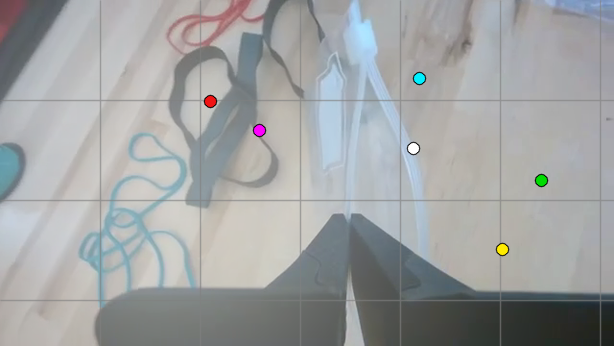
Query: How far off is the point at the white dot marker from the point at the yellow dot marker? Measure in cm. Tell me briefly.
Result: About 8 centimeters.
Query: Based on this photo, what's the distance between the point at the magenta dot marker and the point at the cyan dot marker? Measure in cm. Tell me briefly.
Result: Around 13 centimeters.
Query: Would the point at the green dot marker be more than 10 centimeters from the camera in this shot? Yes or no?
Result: yes
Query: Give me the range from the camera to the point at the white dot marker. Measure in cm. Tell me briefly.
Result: Roughly 22 centimeters.
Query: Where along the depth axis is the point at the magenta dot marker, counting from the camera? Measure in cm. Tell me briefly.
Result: Somewhere near 25 centimeters.
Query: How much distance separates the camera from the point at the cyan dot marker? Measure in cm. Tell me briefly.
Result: Its depth is about 23 centimeters.
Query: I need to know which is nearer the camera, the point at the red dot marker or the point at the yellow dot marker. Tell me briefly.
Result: Pretty sure it's the point at the yellow dot marker.
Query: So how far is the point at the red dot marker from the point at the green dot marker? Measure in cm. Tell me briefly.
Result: approx 25 centimeters
